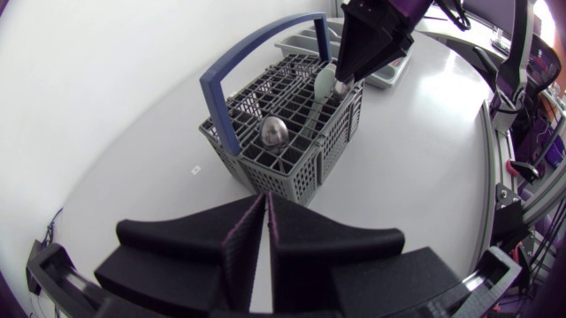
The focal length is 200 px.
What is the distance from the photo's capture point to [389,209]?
0.246 m

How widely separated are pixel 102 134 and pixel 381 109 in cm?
78.2

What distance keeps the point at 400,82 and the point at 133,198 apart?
0.689 metres

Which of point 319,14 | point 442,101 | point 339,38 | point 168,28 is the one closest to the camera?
point 319,14

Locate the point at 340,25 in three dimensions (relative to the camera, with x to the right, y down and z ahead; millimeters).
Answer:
(241, -433, 609)

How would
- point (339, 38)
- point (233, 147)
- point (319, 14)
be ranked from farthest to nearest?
point (339, 38) > point (319, 14) > point (233, 147)

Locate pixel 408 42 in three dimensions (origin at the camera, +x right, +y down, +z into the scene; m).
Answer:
(0.145, -0.110, 0.162)

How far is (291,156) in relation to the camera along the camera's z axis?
203 millimetres

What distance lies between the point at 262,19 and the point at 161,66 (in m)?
0.513

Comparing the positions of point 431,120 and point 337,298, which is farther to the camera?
point 431,120

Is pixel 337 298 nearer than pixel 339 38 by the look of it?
Yes

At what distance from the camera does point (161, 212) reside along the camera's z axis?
1.026ft

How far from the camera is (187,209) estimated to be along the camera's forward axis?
31.0 cm

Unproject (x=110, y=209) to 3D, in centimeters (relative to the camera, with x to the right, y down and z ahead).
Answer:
(-38.0, 15.2, 33.1)

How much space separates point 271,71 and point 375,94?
0.840 ft

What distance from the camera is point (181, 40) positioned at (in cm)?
57.1

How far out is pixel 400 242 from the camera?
0.036 m

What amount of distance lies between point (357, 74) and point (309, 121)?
3.09 inches

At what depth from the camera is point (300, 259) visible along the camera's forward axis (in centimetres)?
3.8

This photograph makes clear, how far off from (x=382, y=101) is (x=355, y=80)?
0.235 m

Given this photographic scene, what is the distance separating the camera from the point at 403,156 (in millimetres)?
295

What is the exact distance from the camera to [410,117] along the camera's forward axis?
1.135 feet

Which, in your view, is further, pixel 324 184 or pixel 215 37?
pixel 215 37
